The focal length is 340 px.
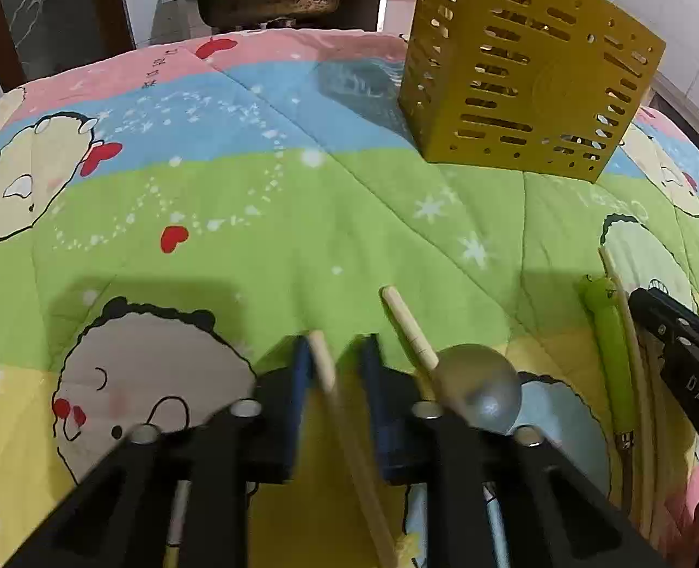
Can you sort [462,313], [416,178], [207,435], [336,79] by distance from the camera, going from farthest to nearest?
[336,79]
[416,178]
[462,313]
[207,435]

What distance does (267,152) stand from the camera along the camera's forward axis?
168 mm

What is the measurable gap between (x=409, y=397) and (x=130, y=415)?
99mm

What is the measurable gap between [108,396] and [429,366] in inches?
4.88

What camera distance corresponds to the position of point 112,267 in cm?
12.6

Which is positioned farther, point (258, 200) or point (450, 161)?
point (450, 161)

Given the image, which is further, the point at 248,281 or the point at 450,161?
the point at 450,161

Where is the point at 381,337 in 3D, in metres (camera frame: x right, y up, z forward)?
(0.012, -0.020, 0.126)

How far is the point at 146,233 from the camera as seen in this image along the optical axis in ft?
0.450

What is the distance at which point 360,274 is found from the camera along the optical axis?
13.8cm

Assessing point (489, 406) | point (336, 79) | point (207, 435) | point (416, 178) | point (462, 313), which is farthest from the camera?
point (336, 79)

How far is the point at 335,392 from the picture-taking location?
0.114m

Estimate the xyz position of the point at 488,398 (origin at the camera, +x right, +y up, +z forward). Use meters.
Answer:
(0.052, -0.043, 0.113)

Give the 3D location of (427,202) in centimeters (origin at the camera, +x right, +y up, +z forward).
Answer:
(3.9, 4.0, 16.1)

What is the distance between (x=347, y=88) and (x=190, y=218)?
0.466 feet

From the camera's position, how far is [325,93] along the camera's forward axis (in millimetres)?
199

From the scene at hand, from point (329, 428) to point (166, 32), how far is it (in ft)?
4.934

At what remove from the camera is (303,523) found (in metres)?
0.090

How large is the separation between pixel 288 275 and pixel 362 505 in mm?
92

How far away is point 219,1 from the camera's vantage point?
2.044 ft

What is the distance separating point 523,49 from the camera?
0.391 ft

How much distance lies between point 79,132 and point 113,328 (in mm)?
179

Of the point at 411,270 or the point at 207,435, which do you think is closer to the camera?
the point at 207,435
